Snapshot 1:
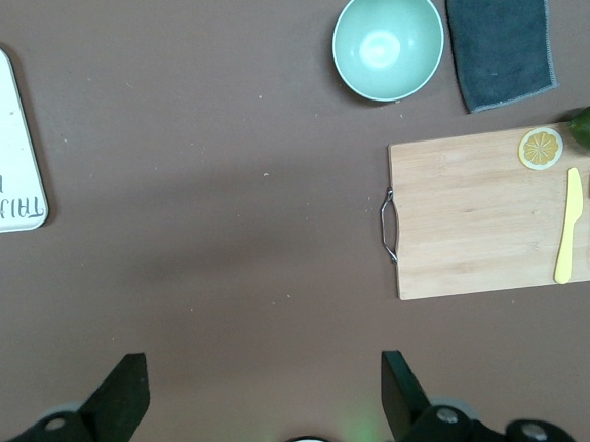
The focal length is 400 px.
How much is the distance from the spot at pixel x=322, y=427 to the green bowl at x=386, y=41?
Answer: 24 in
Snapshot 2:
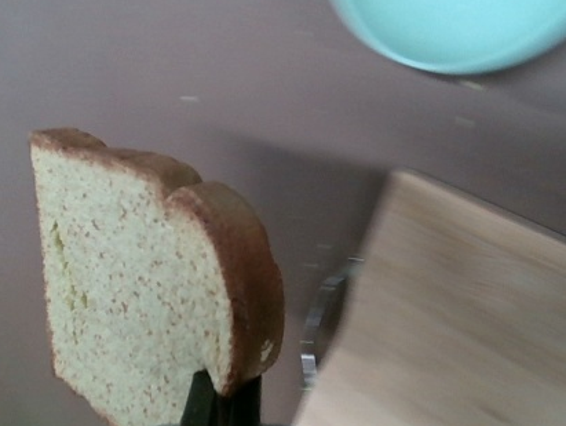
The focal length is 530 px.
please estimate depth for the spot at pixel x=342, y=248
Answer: 14 in
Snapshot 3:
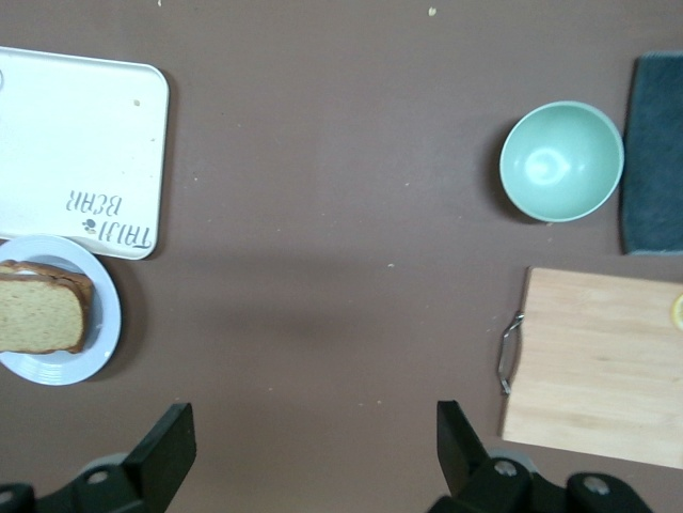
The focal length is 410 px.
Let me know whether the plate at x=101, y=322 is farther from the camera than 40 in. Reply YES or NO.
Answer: NO
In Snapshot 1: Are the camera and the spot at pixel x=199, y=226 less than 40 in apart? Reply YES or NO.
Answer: YES
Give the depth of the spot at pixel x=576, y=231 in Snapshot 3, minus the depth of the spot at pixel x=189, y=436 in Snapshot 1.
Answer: -7 in
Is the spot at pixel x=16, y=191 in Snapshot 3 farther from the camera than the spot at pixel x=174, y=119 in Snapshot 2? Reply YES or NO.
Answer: YES
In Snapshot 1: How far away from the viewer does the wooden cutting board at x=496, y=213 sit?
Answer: 22 in
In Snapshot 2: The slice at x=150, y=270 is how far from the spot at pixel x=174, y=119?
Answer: 11 in
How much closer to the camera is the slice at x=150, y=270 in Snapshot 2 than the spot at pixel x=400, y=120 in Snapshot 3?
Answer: 14 in
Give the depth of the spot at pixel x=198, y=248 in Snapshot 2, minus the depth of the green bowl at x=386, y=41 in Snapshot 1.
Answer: -14 in
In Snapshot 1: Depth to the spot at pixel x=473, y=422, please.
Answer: 4 in
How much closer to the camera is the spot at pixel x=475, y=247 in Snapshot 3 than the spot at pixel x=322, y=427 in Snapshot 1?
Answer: 6 in
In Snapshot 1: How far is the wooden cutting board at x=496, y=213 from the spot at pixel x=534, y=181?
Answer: 3 in
